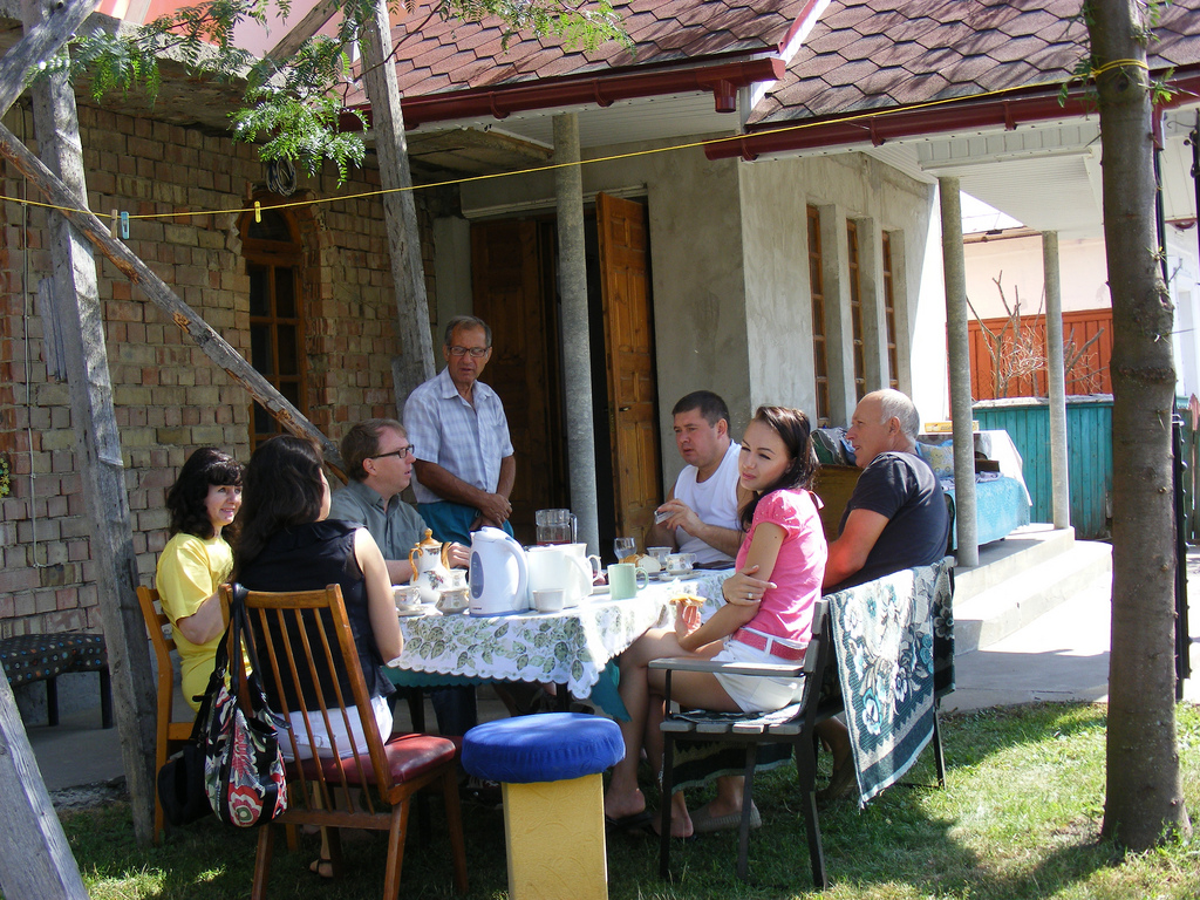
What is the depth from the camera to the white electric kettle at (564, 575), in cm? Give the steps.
Edge pixels: (527, 564), (598, 564)
Actual size across the view ≈ 22.1 cm
Size in the image = 598 - 527 = 71 px
Focal length ≈ 1150 px
Depth = focal length × actual size / size in the image = 1150 × 22.1 / 71 = 358.0 cm
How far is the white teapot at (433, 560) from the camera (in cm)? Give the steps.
Edge pixels: (428, 527), (433, 603)
Actual size across the view ≈ 26.4 cm
Size in the image = √((433 - 428)² + (603 - 527)²) = 76 px
Depth = focal length × actual size / size in the image = 1150 × 26.4 / 76 = 399.5 cm
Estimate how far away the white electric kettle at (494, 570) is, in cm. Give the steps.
Edge pixels: (497, 527), (497, 614)
Actual size across the view ≈ 26.9 cm
Size in the image = 614 - 527 = 87 px
Depth = focal length × actual size / size in the image = 1150 × 26.9 / 87 = 355.6 cm
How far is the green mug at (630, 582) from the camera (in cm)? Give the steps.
Edge pixels: (608, 581), (649, 581)
Actual size across the view ≈ 13.3 cm
Size in the image = 649 - 608 = 41 px
Depth = focal length × actual size / size in the image = 1150 × 13.3 / 41 = 373.0 cm
